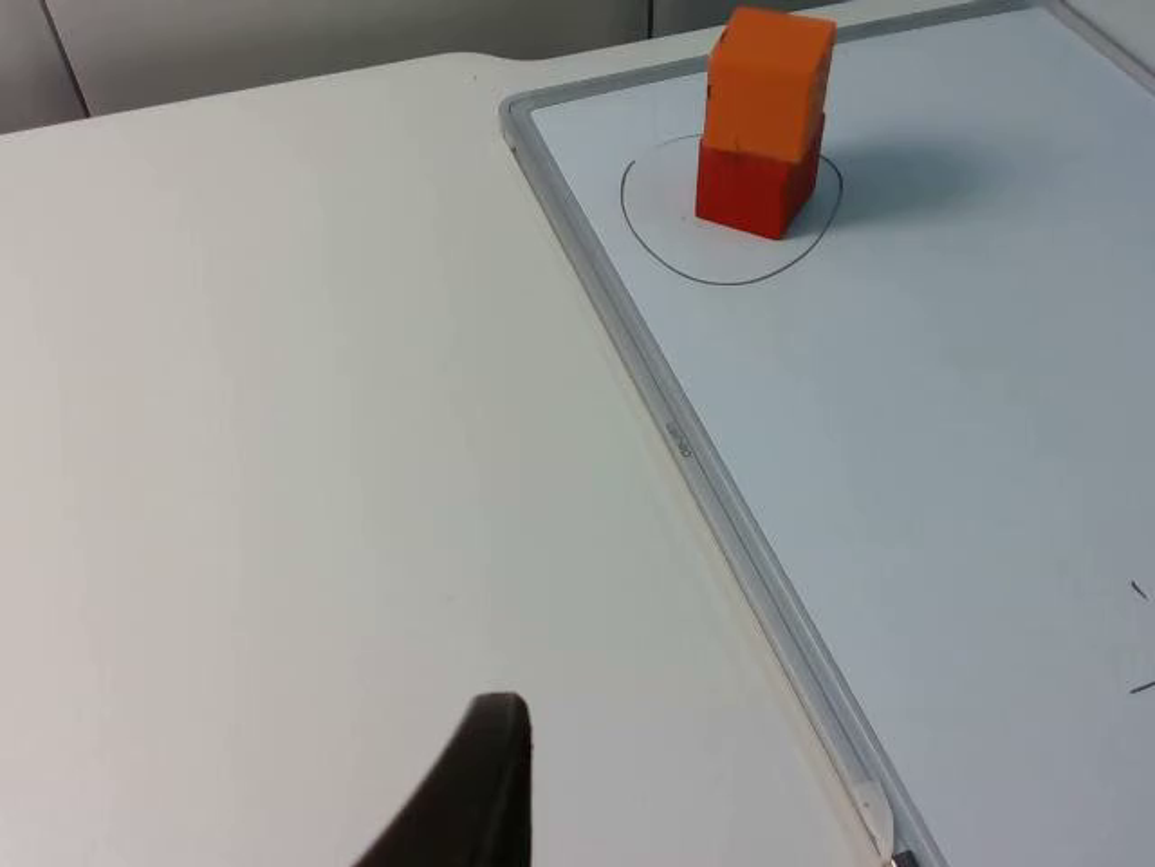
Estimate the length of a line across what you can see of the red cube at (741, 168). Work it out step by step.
Real size: about 6.6 cm
Edges: (699, 162), (815, 180)
Size in the image = sqrt((815 - 699)^2 + (180 - 162)^2) = 117 px
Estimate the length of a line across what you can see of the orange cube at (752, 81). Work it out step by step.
Real size: about 5.6 cm
Edges: (708, 74), (824, 93)
Size in the image = sqrt((824 - 708)^2 + (93 - 74)^2) = 118 px
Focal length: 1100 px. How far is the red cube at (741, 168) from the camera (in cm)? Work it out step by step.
Depth = focal length * real size / size in the image = 1100 * 6.6 / 117 = 62.1 cm
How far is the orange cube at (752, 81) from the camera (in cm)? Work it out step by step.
Depth = focal length * real size / size in the image = 1100 * 5.6 / 118 = 52.2 cm
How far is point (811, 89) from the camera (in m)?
0.523
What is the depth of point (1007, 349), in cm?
53.8
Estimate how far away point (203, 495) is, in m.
0.498
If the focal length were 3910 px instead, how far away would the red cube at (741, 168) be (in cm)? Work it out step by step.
Depth = focal length * real size / size in the image = 3910 * 6.6 / 117 = 220.6 cm
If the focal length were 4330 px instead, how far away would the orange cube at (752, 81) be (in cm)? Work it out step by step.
Depth = focal length * real size / size in the image = 4330 * 5.6 / 118 = 205.5 cm
